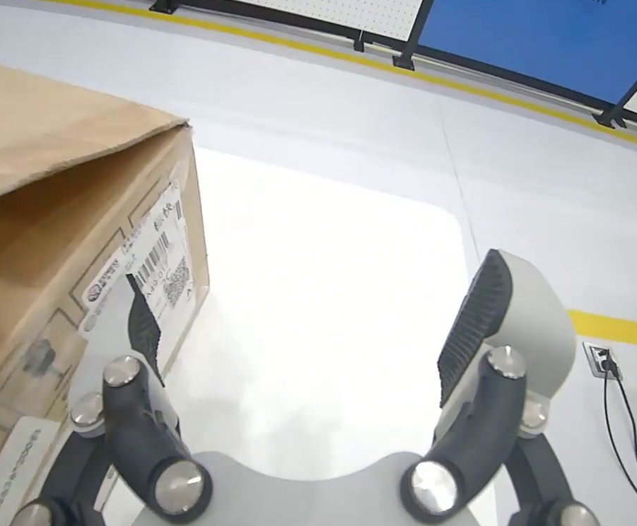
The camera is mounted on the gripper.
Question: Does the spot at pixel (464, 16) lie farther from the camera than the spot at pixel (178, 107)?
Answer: Yes

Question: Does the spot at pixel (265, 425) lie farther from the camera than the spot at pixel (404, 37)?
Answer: No

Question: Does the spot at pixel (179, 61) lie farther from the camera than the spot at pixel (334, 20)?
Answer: No

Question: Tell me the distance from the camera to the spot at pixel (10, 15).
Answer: 1.65 metres

